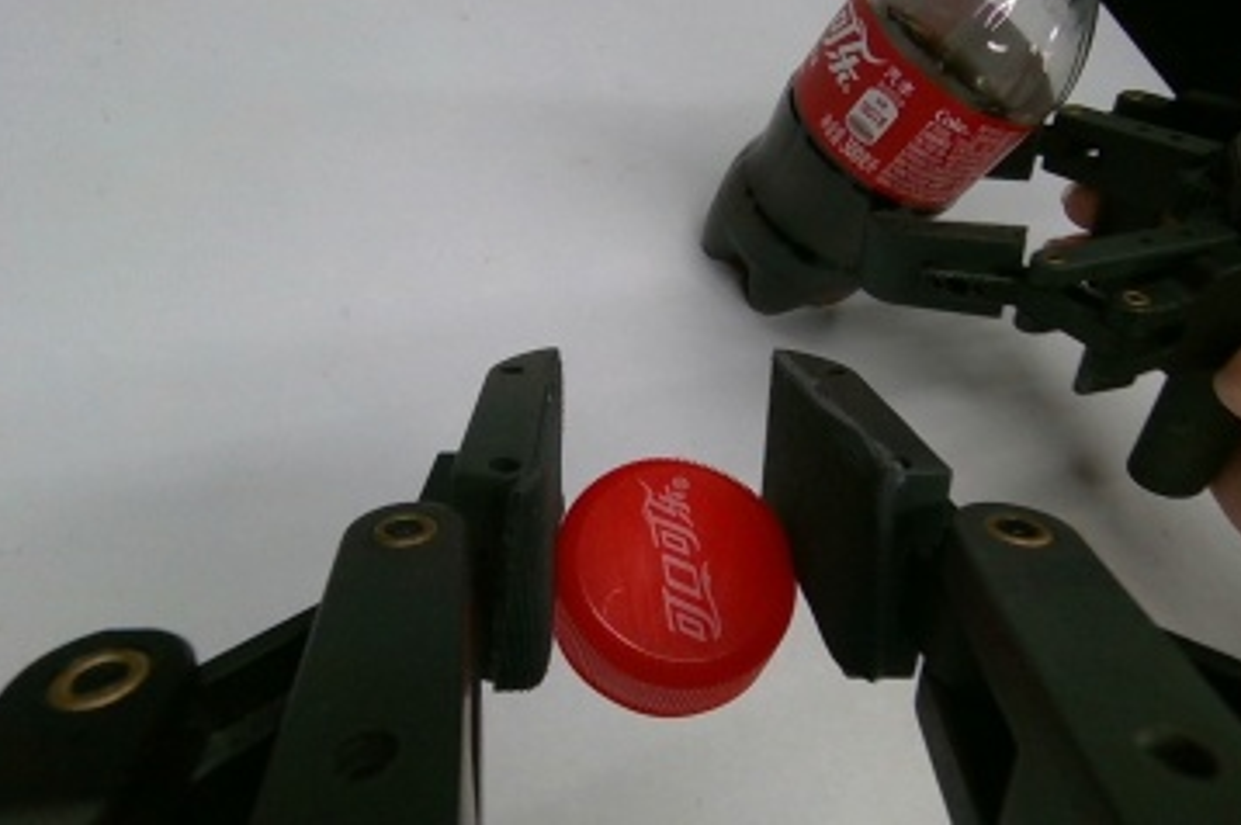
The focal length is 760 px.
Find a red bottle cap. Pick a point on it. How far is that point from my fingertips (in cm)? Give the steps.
Where the fingertips would meet: at (678, 459), depth ≈ 11.4 cm
Red bottle cap: at (674, 580), depth ≈ 8.7 cm
Forward = object depth - fingertip depth = 8.7 - 11.4 = -2.7 cm
Right of the fingertips ≈ -0.3 cm
Down from the fingertips ≈ 1.2 cm
Straight-line distance = √(forward² + right² + down²) = √((-2.7)² + (-0.3)² + 1.2²) = 3.0 cm
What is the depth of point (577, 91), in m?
0.263
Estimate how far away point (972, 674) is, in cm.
7.1
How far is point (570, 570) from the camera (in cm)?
8.7
